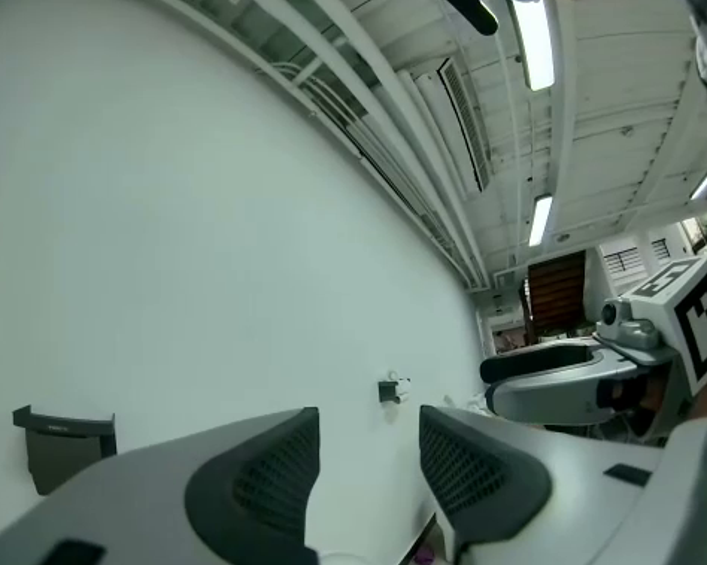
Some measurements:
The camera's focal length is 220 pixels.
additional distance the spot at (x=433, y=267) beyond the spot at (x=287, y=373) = 6.5ft
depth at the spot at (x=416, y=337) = 5.3ft
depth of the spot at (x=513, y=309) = 17.2ft
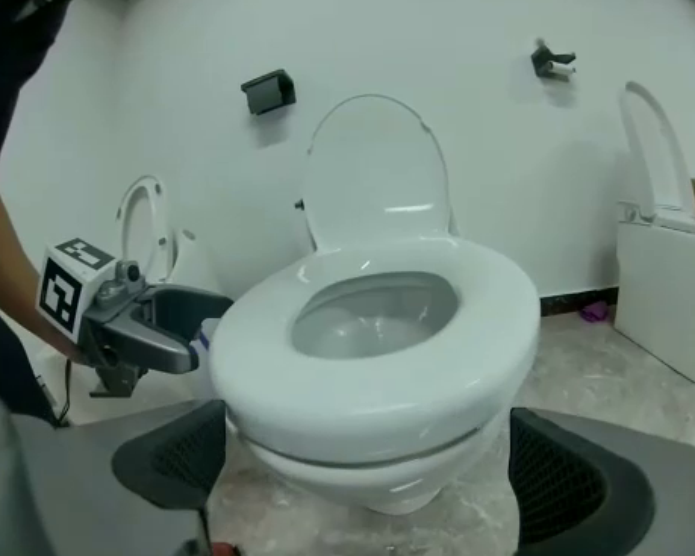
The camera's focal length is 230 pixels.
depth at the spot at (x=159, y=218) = 2.1ft
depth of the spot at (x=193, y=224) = 3.5ft
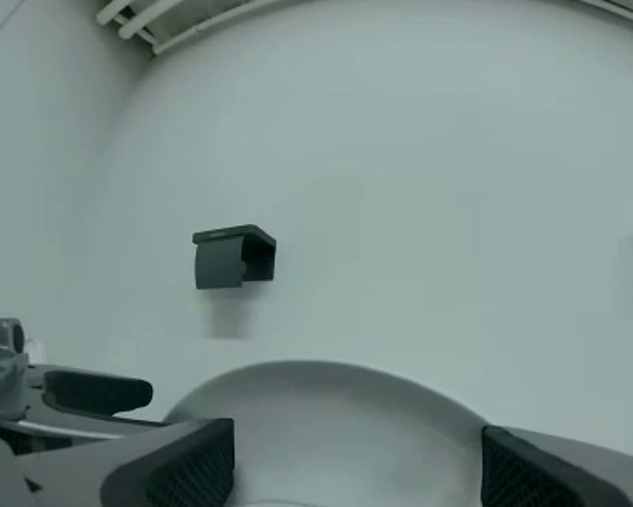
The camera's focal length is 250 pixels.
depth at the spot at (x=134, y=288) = 2.8ft
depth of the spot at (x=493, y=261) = 1.6ft
